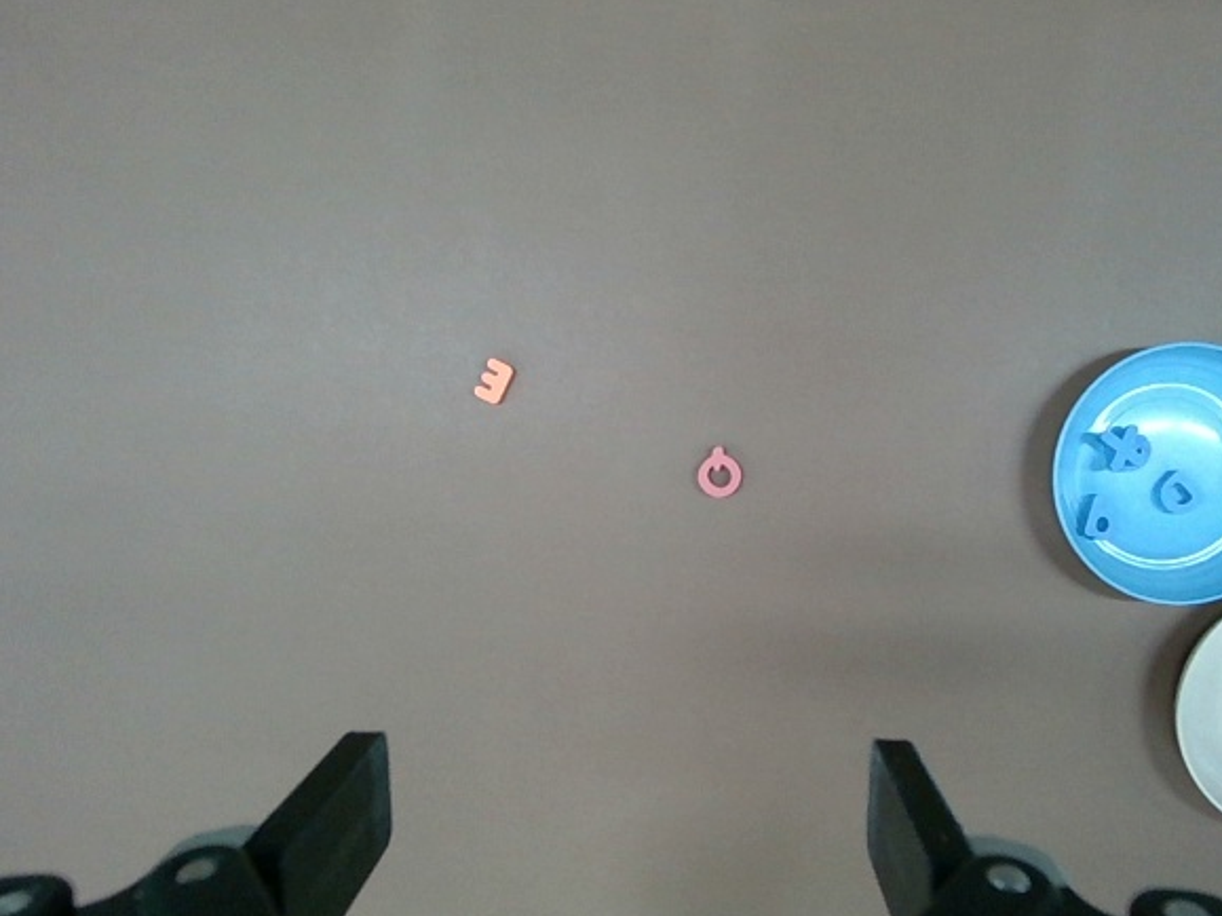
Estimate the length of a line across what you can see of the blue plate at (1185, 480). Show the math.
Real span ≈ 19.5 cm
Edges: (1185, 345), (1185, 602)
Span in the image = 602 - 345 = 257 px
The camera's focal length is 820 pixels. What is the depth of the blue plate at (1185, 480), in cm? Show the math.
Distance = focal length × real span / span in the image = 820 × 19.5 / 257 = 62.2 cm
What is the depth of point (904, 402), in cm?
63.5
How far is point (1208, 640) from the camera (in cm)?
62.4
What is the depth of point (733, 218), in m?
0.629
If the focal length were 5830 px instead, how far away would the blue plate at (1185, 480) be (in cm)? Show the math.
Distance = focal length × real span / span in the image = 5830 × 19.5 / 257 = 442.4 cm
